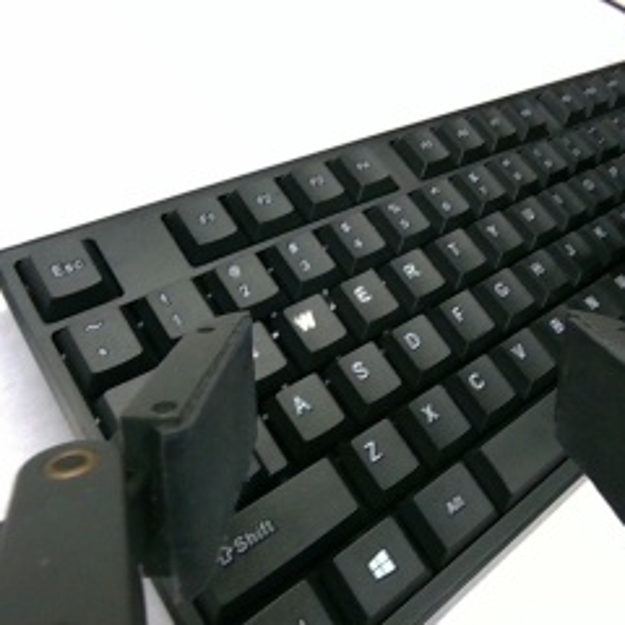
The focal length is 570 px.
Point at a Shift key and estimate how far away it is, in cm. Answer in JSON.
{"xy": [282, 532], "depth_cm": 12.3}
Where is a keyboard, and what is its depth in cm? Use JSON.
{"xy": [410, 251], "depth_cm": 17.6}
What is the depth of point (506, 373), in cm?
16.4
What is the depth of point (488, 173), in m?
0.199
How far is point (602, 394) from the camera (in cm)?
8.5
